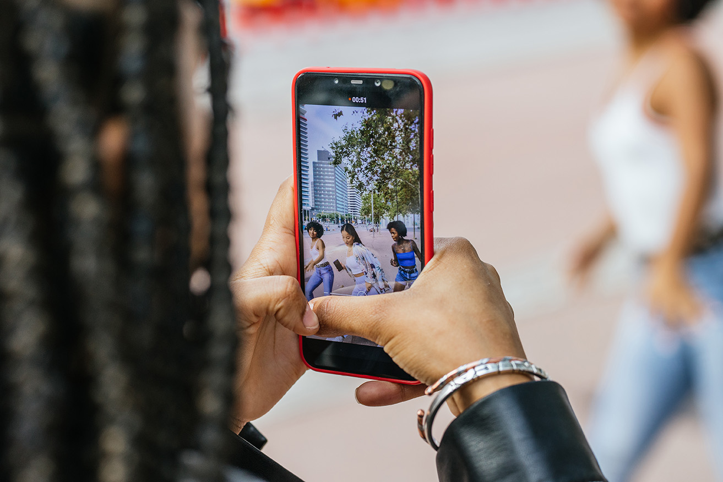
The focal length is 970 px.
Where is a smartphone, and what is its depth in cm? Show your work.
Location: (362, 197)
Endpoints: (355, 375), (366, 69)
Apparent size = √((366 - 355)² + (375 - 69)²) = 306 px
Real size ≈ 16.5 cm
Distance from the camera = focal length × real size / apparent size = 970 × 16.5 / 306 = 52.3 cm
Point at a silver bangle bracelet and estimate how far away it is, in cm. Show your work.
Location: (464, 379)
Endpoints: (416, 417), (522, 359)
Apparent size = √((522 - 416)² + (417 - 359)²) = 121 px
Real size ≈ 5.6 cm
Distance from the camera = focal length × real size / apparent size = 970 × 5.6 / 121 = 44.9 cm
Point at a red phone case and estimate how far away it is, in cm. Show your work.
Location: (426, 177)
Endpoints: (365, 377), (378, 69)
Apparent size = √((378 - 365)² + (377 - 69)²) = 308 px
Real size ≈ 16.2 cm
Distance from the camera = focal length × real size / apparent size = 970 × 16.2 / 308 = 51.0 cm
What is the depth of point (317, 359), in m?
0.546
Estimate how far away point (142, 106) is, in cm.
29.9
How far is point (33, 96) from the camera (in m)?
0.294
